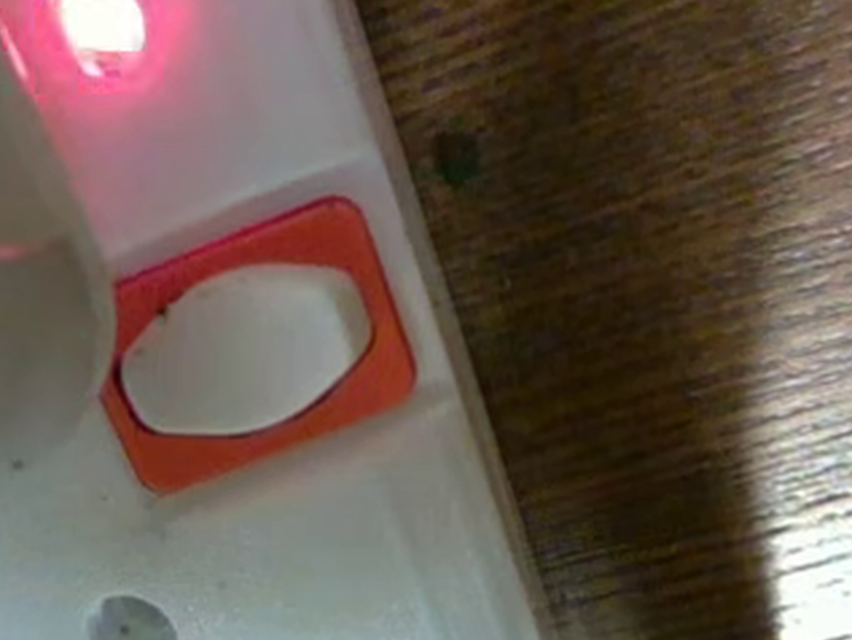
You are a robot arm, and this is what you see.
From the red-framed switch near x=256, y=350 to the red light near x=100, y=9: what is the 3D move in camera-relative left/right, up/down and forward/back?
(1) left 0.9 centimeters, then up 2.1 centimeters, then back 0.6 centimeters
(2) left 0.9 centimeters, then down 2.1 centimeters, then back 0.6 centimeters
1
is the red-framed switch narrow enough for a gripper opening of 3 centimeters?
(1) Yes
(2) No
1
